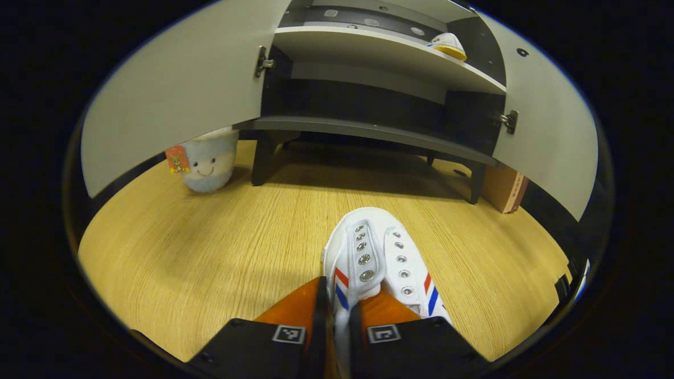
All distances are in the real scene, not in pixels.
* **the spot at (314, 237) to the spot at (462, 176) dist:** 21 inches
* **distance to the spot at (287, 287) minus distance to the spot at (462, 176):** -14 inches
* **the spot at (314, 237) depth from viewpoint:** 8 inches
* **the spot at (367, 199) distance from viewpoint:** 12 inches
